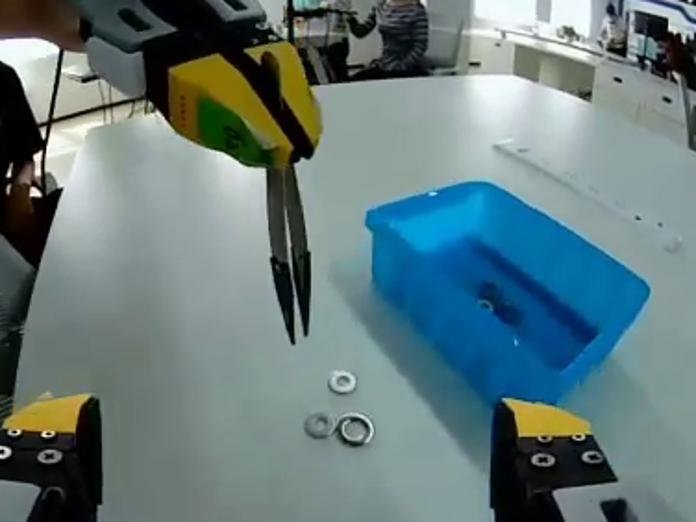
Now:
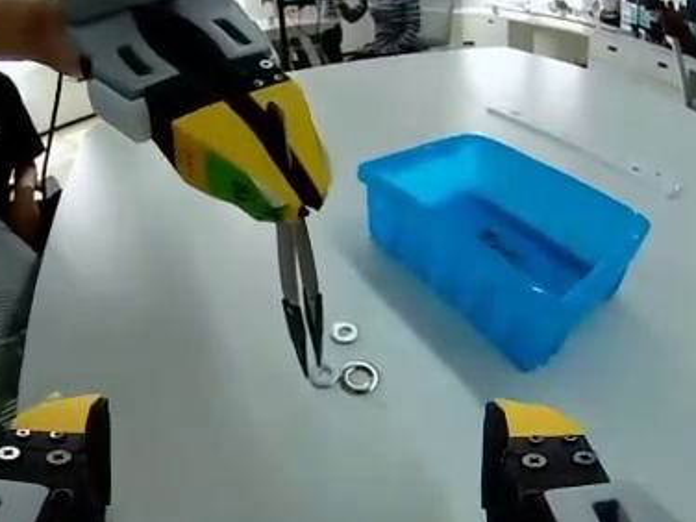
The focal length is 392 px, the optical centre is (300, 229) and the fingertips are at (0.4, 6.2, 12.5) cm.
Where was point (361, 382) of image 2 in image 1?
[357, 434]
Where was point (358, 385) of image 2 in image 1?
[353, 437]
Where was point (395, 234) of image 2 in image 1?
[397, 284]
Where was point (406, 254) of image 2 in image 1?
[407, 305]
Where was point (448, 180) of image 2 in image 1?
[454, 227]
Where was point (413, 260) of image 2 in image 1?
[414, 312]
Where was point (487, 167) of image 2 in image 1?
[492, 216]
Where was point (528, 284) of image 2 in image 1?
[528, 343]
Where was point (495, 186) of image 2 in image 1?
[499, 235]
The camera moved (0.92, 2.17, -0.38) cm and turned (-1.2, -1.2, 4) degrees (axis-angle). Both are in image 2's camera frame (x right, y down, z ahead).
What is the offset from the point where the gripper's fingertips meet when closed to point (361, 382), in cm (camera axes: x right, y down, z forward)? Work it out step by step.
Same point in image 1: (357, 434)
Lens distortion: too large to triangulate
Depth: about 17.9 cm
Right of the camera: about 3.0 cm
Down from the camera: about 7.4 cm
Offset = (right, down, depth) - fingertips = (3.0, 7.4, 17.9) - (0.4, 6.2, 12.5) = (2.6, 1.2, 5.4) cm
Between the fingers? no
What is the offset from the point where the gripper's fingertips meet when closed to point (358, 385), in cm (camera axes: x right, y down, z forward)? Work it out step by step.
Same point in image 1: (353, 437)
Lens distortion: too large to triangulate
Depth: about 17.7 cm
Right of the camera: about 2.8 cm
Down from the camera: about 7.6 cm
Offset = (right, down, depth) - fingertips = (2.8, 7.6, 17.7) - (0.4, 6.2, 12.5) = (2.4, 1.4, 5.2) cm
Between the fingers? no
